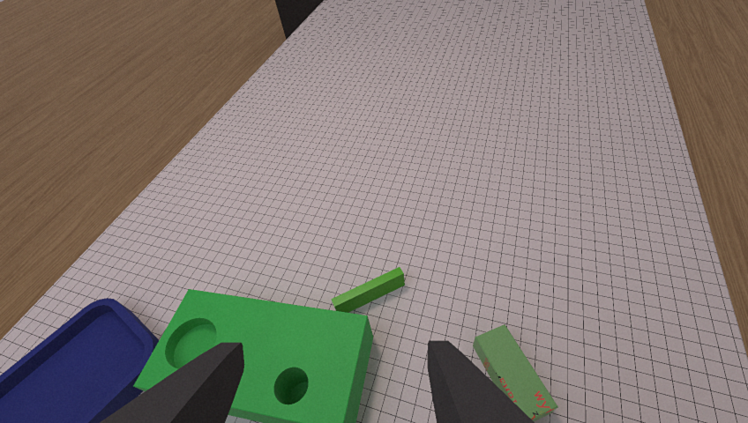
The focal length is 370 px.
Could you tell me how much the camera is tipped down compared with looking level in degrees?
50°
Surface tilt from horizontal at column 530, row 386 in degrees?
0°
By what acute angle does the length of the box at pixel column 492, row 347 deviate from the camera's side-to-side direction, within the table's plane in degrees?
70°
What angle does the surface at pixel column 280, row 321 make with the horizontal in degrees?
0°
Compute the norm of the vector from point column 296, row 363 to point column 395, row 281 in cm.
11.2 cm
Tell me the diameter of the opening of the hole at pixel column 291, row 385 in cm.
2.5 cm
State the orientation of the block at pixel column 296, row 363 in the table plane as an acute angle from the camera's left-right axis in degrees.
11°
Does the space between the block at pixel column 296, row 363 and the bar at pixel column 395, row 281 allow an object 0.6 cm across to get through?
yes
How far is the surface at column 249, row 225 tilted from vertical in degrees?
90°
